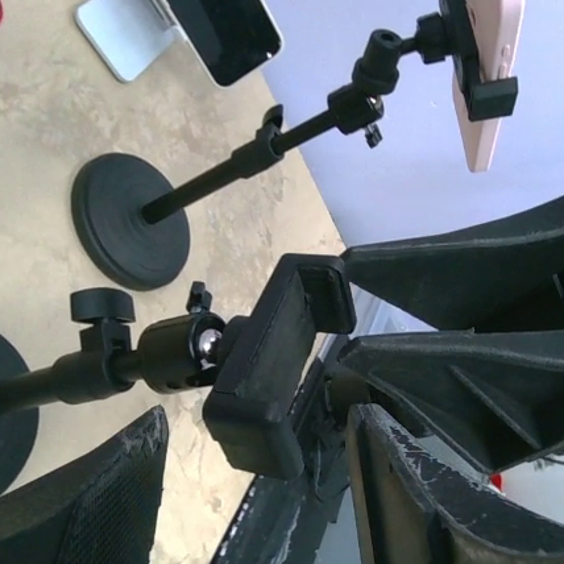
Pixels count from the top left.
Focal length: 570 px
Ignoring the half of the frame that the pink phone is missing from, which half remains to look at, left or right?
(1) right
(2) left
1
Which way should the camera pan to bring the pink phone to the middle of the frame: left or right?
(1) right
(2) left
1
